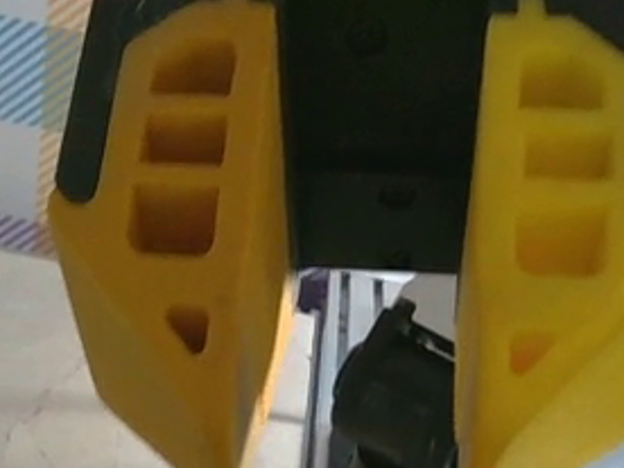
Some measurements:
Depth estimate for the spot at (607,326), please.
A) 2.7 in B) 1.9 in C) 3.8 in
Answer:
C)
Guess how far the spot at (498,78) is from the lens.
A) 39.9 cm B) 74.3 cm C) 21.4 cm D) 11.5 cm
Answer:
D)
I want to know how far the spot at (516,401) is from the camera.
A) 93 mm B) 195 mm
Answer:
A)
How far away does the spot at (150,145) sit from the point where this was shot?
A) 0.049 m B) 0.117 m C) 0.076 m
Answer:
B)
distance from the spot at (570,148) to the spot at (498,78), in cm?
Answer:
1.3 cm
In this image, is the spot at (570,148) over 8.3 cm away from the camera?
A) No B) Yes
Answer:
B)
